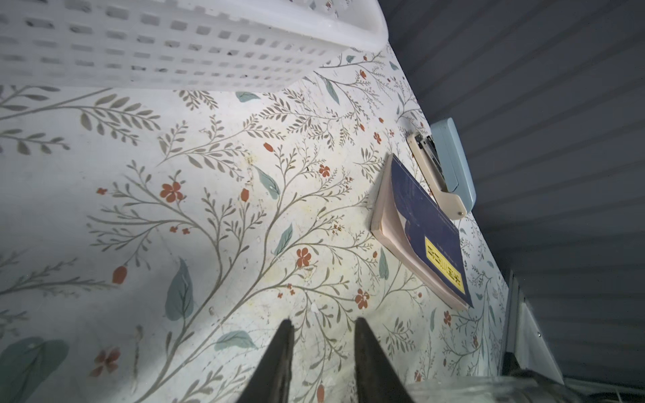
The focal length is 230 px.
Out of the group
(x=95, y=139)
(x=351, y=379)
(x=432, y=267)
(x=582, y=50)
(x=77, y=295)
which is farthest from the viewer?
(x=582, y=50)

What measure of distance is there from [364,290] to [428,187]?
0.766 ft

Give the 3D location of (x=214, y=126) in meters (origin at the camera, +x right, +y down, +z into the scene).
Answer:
(-0.084, -0.055, 0.177)

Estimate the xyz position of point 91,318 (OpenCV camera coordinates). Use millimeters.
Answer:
(-112, 53, 109)

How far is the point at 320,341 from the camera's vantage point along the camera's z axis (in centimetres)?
18.0

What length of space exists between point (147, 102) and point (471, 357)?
45.0 cm

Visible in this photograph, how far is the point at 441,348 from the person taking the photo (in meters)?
0.276

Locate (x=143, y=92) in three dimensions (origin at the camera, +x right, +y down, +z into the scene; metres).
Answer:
(-0.120, -0.068, 0.152)

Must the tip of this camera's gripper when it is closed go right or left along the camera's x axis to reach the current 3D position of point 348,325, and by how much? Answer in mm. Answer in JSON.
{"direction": "right", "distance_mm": 23}

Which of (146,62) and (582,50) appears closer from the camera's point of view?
(146,62)

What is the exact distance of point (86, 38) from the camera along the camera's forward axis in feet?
0.326

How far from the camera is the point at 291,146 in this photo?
220mm

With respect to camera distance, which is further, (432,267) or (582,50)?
(582,50)

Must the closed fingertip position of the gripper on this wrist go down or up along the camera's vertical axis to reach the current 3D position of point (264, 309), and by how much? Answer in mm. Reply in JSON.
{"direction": "down", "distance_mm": 21}

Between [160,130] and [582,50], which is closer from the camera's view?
[160,130]

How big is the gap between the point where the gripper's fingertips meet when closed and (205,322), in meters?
0.084

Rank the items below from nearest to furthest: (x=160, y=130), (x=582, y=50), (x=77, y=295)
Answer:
(x=77, y=295) → (x=160, y=130) → (x=582, y=50)

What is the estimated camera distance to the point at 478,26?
428mm

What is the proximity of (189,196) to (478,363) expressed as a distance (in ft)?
1.355

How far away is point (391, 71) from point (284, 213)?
37.1 cm

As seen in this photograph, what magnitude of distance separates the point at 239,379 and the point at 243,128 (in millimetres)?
170

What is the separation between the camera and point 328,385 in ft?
0.570

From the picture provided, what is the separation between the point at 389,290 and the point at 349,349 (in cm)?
7.8

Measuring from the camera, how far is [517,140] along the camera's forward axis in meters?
0.446

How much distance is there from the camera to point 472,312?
1.150ft

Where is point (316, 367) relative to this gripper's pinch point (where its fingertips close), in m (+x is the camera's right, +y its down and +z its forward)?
(-0.004, 0.068, 0.077)

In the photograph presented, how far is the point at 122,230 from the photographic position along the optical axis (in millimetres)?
126
